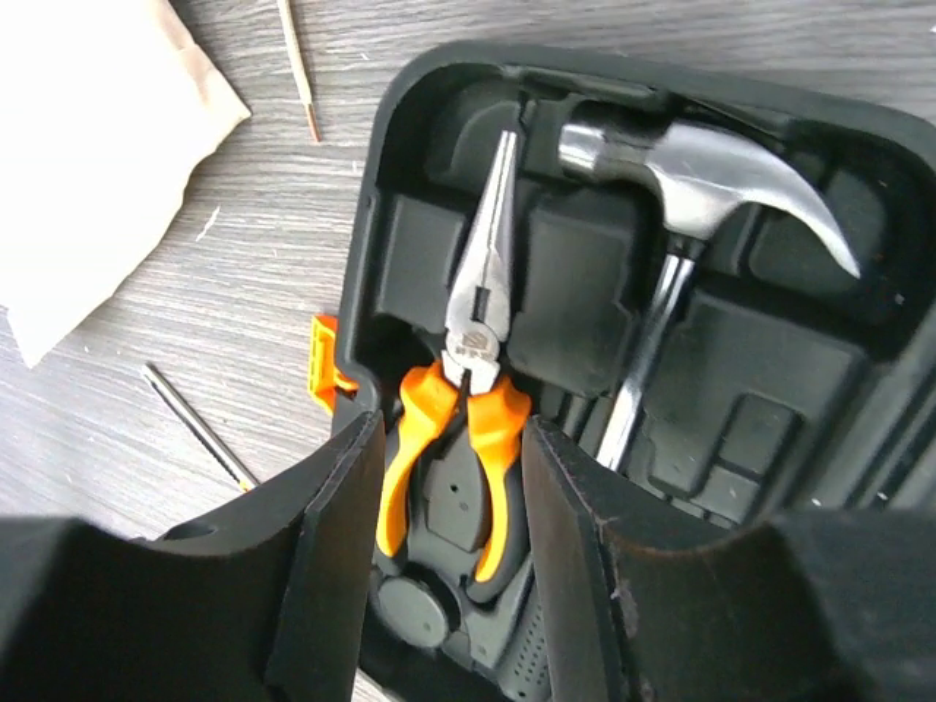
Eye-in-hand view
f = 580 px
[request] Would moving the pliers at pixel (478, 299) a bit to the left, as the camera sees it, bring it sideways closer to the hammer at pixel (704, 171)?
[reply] no
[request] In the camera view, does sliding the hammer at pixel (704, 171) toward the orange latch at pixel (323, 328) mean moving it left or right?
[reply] left
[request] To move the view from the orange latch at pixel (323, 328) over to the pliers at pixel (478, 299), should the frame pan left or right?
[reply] right
